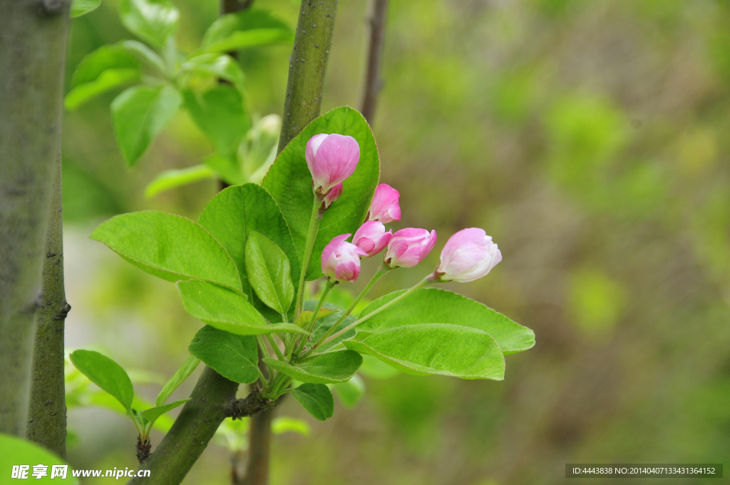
real distance the flower stem at column 309, row 250 to the small green leaflet at column 436, row 351 (inches)	1.7
the point at column 258, row 245 distance from viewpoint (inches)	6.7
the green leaf at column 448, row 314 z-depth (inches)	7.0
the crabapple blossom bud at column 468, row 256 / the green leaf at column 448, row 314 distance (inches)	0.9
the small green leaflet at column 436, row 351 distance to camera (inches)	5.9
depth reading for the flower stem at column 309, row 250 (inches)	6.4
the point at column 299, row 170 depth value (inches)	6.8
